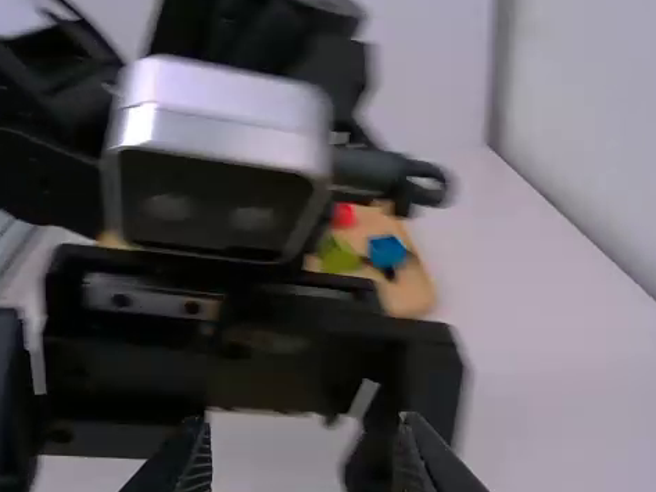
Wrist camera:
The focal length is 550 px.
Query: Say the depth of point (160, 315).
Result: 15.2 cm
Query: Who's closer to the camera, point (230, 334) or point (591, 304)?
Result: point (230, 334)
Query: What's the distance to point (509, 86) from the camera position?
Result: 83.1 cm
